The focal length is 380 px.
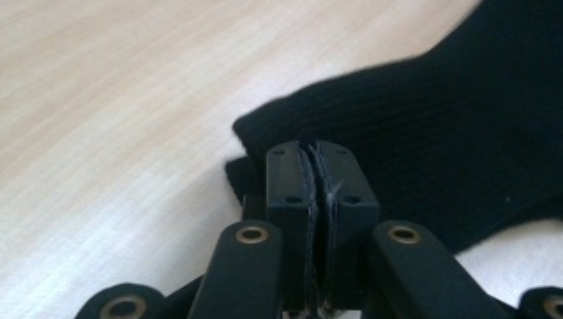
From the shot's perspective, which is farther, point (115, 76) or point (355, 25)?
point (355, 25)

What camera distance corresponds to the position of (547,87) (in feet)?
0.655

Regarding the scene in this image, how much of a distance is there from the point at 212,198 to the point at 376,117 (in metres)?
0.076

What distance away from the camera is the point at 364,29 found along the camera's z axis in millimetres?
216

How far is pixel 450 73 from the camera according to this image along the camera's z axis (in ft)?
0.645

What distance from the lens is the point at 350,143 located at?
150mm

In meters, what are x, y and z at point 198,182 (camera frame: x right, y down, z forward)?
(-0.035, 0.010, 0.162)

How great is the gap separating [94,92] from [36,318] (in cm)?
10.3

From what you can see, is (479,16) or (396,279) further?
(479,16)

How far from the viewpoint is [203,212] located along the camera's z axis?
6.11 inches

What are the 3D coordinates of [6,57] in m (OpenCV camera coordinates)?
(-0.141, -0.052, 0.191)

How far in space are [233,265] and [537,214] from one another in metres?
0.147

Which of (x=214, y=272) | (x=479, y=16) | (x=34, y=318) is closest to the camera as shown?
(x=214, y=272)

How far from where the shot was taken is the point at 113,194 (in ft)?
0.515

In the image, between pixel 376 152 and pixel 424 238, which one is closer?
pixel 424 238

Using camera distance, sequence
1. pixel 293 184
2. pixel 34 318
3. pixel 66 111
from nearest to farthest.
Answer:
pixel 293 184, pixel 34 318, pixel 66 111

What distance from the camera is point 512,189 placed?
0.540 feet

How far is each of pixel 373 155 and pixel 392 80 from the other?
0.042 meters

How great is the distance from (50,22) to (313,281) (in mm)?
205

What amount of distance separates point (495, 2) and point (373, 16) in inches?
2.96

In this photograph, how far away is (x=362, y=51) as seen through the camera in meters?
0.207

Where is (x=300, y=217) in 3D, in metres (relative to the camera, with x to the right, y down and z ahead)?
(0.004, 0.012, 0.081)

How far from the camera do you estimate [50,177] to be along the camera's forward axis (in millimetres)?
159
